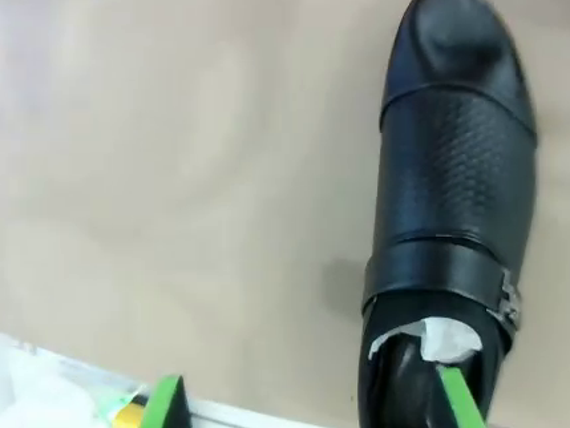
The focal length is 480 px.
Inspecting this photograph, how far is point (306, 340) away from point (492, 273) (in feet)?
0.50

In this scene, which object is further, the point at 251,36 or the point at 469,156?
the point at 251,36

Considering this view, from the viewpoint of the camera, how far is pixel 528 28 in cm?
23.6

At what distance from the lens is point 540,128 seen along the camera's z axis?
0.799 ft

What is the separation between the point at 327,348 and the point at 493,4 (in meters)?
0.24

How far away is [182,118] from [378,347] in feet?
0.66

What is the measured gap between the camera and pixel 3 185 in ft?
1.28

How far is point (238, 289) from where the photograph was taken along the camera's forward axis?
0.32 m

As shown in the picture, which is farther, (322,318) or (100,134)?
(100,134)

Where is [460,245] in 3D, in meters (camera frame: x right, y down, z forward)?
(0.075, 0.013, 0.198)

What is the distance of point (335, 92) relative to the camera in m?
0.28

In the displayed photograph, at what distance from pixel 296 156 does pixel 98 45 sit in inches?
7.02

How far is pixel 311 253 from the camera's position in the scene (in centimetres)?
30.2

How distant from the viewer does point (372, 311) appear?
210mm

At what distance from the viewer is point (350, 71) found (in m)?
0.28

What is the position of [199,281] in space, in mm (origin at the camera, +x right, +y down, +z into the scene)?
(-60, 47, 333)

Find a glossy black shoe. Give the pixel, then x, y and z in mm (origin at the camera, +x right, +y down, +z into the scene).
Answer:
(449, 212), at (72, -2, 204)

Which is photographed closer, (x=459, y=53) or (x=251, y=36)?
(x=459, y=53)
